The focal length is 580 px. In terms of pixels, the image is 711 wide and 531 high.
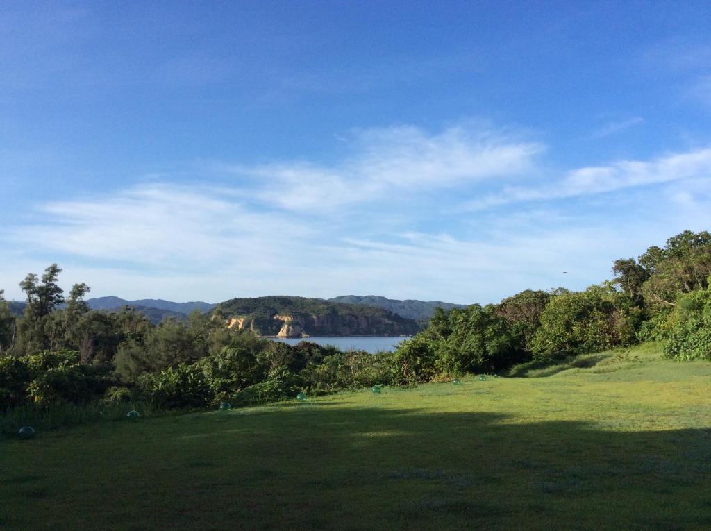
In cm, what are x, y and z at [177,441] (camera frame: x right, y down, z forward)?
(-292, 289, 950)

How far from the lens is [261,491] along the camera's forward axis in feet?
19.6

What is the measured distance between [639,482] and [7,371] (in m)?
13.9

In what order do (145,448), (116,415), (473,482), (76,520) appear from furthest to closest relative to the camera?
(116,415), (145,448), (473,482), (76,520)

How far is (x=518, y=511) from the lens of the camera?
5.16 m

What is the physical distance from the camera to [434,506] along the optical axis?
17.5 ft

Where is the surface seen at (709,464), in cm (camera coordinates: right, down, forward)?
(417, 235, 683)

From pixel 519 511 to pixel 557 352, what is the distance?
25.4 m

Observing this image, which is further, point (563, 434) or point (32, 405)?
point (32, 405)

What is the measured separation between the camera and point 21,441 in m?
10.0

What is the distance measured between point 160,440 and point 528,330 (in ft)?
78.8

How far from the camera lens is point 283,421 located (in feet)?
37.9

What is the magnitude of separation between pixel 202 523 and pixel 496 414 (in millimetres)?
7926

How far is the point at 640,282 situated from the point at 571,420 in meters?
34.2

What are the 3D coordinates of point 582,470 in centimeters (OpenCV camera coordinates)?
(262, 236, 669)

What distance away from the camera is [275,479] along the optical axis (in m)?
6.54

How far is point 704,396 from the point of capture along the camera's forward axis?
44.5 feet

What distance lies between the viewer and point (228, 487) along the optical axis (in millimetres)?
6141

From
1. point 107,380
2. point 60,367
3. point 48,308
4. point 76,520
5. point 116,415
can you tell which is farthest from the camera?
point 48,308

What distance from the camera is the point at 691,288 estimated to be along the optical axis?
33.2 metres

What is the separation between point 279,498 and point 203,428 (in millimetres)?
5838

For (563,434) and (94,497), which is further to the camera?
(563,434)

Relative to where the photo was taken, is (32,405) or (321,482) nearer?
(321,482)
